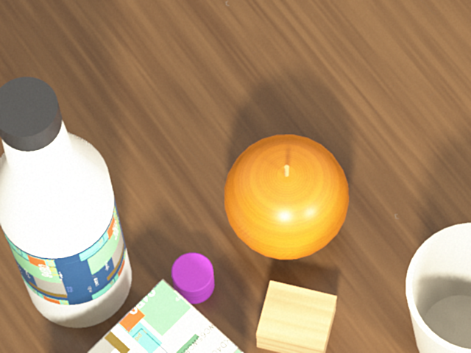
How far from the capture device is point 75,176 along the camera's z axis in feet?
2.698

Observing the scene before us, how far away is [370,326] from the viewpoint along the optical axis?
96.7 centimetres

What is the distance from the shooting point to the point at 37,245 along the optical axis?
85.1cm

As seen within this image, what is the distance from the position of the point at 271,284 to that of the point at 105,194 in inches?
5.59

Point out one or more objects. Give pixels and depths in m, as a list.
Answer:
- bottle (59,210): 0.829 m
- cylinder (193,277): 0.958 m

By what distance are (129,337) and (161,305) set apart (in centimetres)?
2.4

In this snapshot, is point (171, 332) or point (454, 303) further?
point (454, 303)

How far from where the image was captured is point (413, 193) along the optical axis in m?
0.998

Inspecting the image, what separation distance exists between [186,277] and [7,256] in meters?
0.109

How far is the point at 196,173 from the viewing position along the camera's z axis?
100.6 cm

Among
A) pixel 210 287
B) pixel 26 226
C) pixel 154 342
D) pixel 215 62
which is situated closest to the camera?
pixel 26 226

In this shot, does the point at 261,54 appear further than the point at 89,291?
Yes

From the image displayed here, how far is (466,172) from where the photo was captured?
1.003 metres

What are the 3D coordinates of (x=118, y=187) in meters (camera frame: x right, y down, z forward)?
(-0.069, 0.006, 1.004)

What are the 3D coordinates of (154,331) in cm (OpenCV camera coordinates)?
(-4.2, 8.2, 89.9)

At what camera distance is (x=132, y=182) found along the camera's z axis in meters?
1.005

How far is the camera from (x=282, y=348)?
95.5 cm

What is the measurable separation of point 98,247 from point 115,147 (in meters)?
0.146
